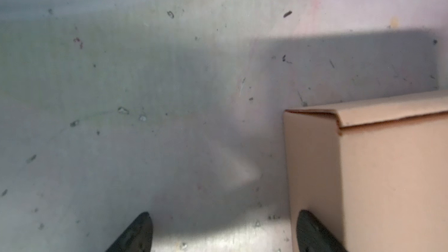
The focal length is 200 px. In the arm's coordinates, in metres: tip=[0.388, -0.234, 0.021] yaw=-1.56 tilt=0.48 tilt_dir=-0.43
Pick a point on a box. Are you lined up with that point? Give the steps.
Box: at (402, 167)
Spot straight below the gripper: (217, 208)
Error right in the image ~ 0.063 m
Error up in the image ~ 0.028 m
Image right, in the arm's axes = (cos(yaw), sin(yaw)) = (cos(-1.56), sin(-1.56)) = (0.011, -1.000)
Image up, in the arm's axes = (-sin(yaw), cos(yaw)) = (1.000, 0.011)
Move = error right * image right + error up * image up = 0.063 * (0.011, -1.000) + 0.028 * (1.000, 0.011) = (0.029, -0.063) m
Goal = tip + move = (0.388, -0.234) + (0.029, -0.063) = (0.417, -0.297) m
Distance to move = sqrt(0.029**2 + (-0.063)**2) = 0.069 m
Lined up (within 0.02 m)? 0.069 >= 0.02, so no
